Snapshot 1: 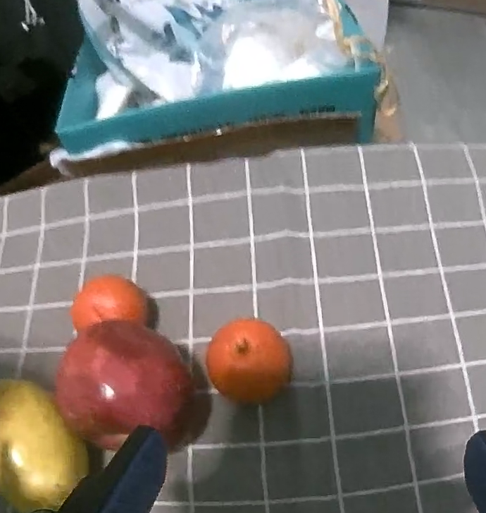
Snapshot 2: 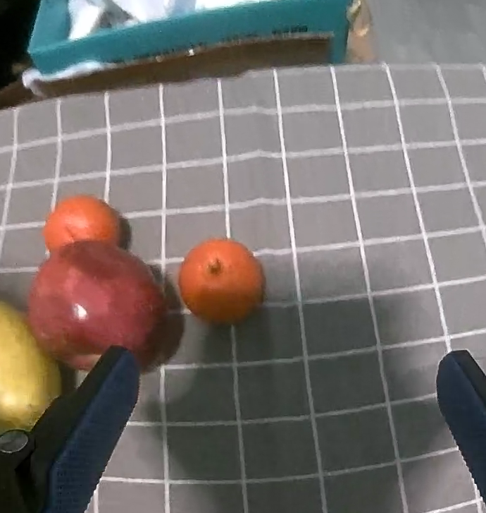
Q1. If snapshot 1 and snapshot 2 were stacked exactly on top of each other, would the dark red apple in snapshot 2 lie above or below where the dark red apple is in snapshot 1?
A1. above

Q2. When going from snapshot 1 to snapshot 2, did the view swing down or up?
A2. down

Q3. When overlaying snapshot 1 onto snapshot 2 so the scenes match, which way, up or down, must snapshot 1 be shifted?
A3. up

